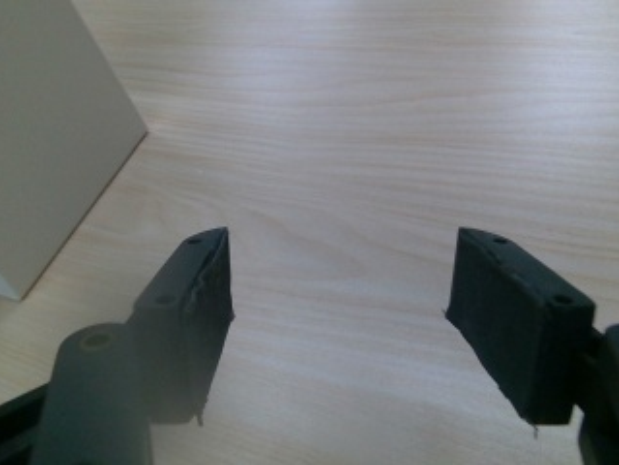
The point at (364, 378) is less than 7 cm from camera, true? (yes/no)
no
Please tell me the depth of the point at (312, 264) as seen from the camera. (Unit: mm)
~200 mm
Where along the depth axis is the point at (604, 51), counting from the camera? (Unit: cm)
~25.2 cm
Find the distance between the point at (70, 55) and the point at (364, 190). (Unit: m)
~0.166 m
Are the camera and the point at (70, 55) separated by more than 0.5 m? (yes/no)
no
